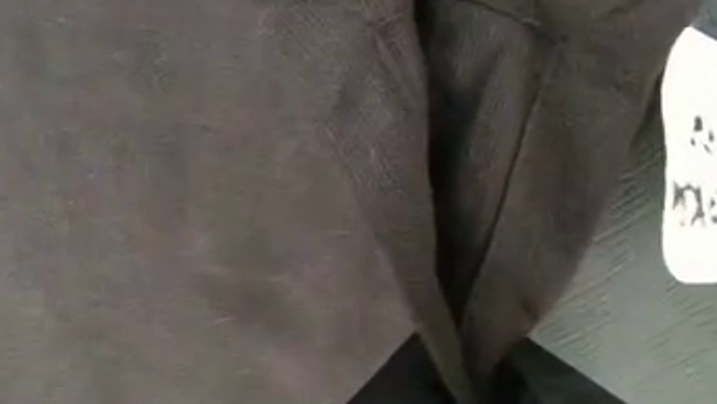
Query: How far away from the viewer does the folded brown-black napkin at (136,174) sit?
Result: Looks like 14.0 cm.
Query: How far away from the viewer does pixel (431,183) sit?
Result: Looks like 12.0 cm.
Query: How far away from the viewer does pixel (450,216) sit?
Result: Looks like 11.9 cm.
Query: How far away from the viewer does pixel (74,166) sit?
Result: Looks like 14.2 cm.
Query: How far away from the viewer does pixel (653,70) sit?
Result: Looks like 11.3 cm.
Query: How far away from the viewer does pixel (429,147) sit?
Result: Looks like 12.0 cm.
